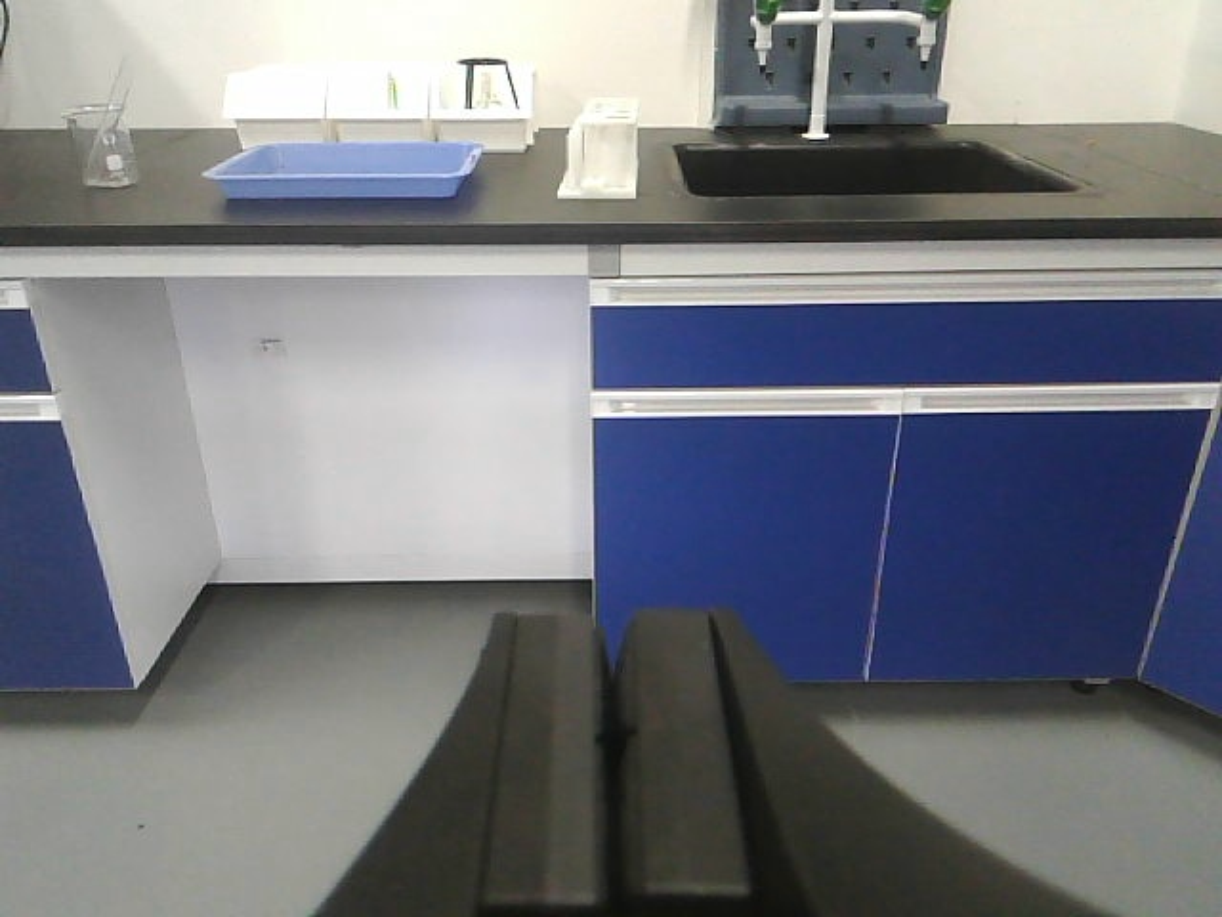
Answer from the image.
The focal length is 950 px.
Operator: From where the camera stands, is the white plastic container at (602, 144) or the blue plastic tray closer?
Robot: the white plastic container
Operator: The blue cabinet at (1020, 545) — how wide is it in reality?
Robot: 37.1 cm
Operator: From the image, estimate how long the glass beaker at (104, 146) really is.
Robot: 10.3 cm
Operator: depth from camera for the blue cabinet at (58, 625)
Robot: 133.0 cm
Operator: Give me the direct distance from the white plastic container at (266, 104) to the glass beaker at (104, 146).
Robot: 31.5 cm
